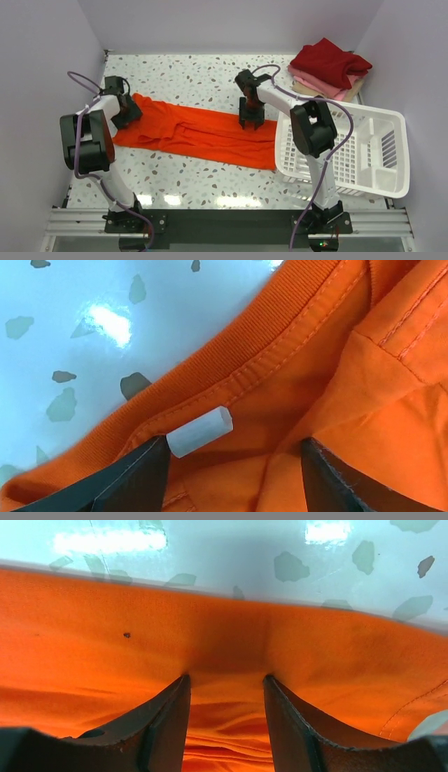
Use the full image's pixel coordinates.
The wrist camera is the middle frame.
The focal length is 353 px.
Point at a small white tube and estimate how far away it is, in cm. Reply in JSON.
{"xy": [200, 430], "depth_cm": 13.8}
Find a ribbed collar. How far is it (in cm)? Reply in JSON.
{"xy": [256, 346], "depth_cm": 13.7}
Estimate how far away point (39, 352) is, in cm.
13.2
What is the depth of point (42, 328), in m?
0.128
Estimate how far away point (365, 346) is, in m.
0.127
